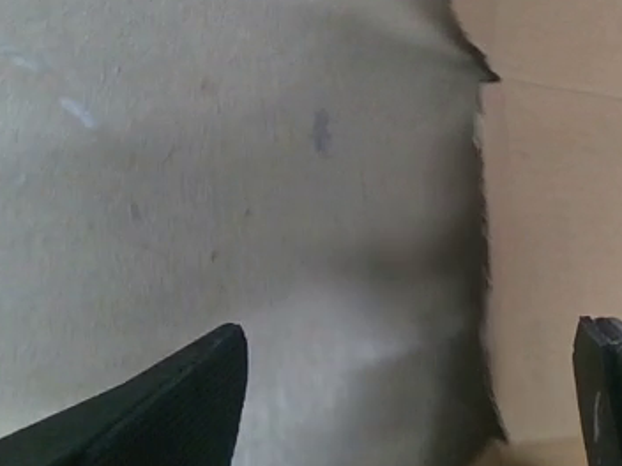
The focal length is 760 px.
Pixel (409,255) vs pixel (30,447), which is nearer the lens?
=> pixel (30,447)
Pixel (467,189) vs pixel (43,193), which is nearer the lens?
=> pixel (43,193)
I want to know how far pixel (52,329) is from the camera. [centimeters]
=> 17.6
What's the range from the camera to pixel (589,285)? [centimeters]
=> 19.1
